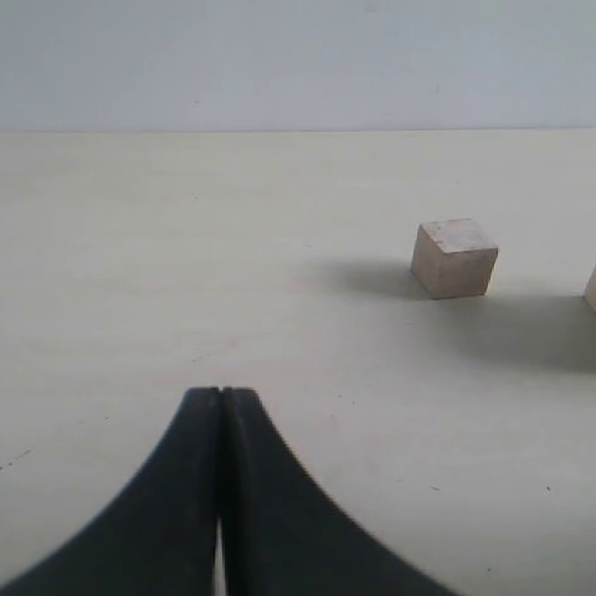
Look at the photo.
Estimate the left/right move needed to align the gripper with the tiny pale wood cube at (455, 255). Report lengths in cm. Round it.
=> Maybe 15 cm to the right.
Give the depth of the tiny pale wood cube at (455, 255) relative to the camera. Report lengths in cm. Round it.
=> Roughly 41 cm from the viewpoint.
